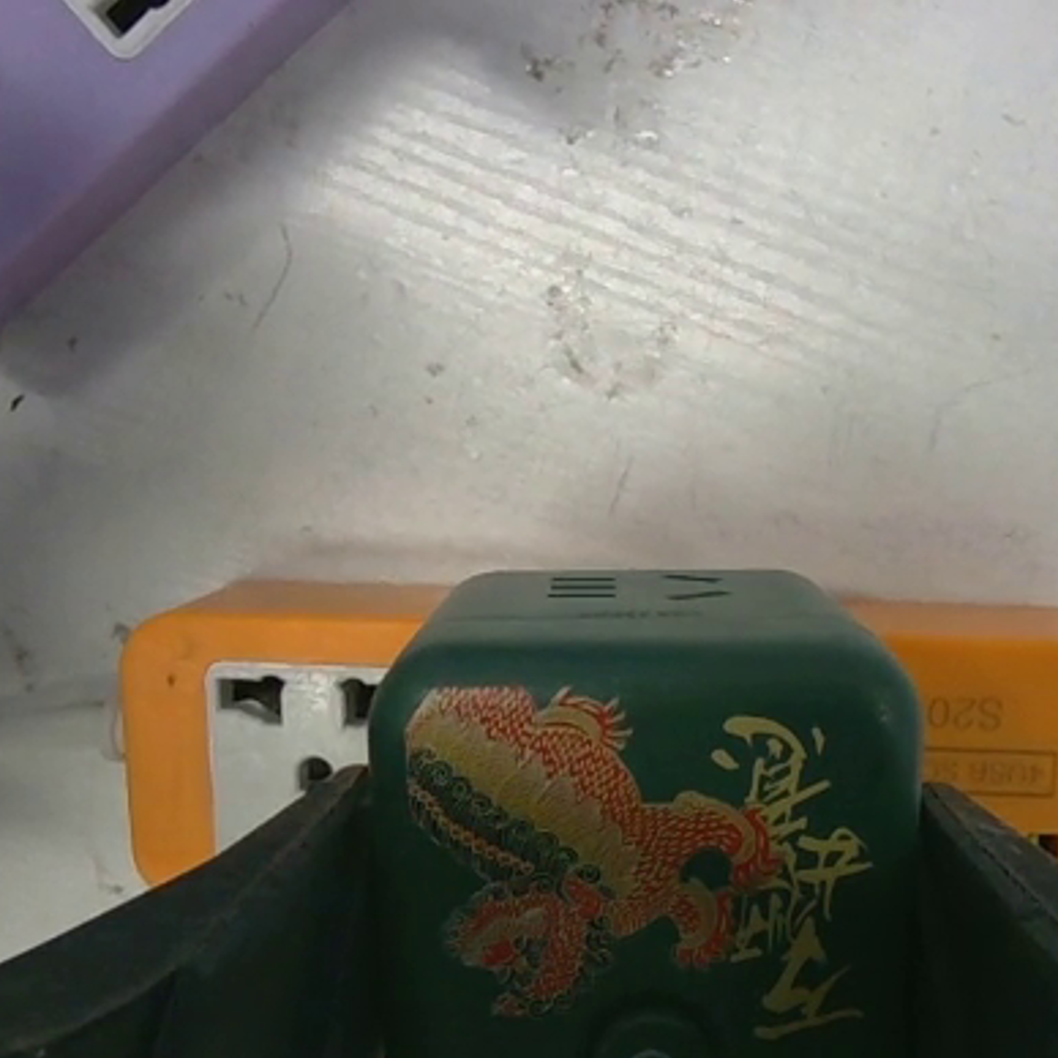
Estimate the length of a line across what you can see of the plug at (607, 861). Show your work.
Physical size ≈ 5.3 cm
Edge pixels: (374, 861), (914, 861)
Apparent size = 914 - 374 = 540 px
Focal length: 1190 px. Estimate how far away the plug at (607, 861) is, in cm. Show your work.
Depth = focal length × physical size / apparent size = 1190 × 5.3 / 540 = 11.7 cm
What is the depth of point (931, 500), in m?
0.201
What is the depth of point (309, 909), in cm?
10.6
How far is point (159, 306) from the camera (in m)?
0.203
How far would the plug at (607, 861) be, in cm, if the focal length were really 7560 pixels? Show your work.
Depth = focal length × physical size / apparent size = 7560 × 5.3 / 540 = 74.2 cm
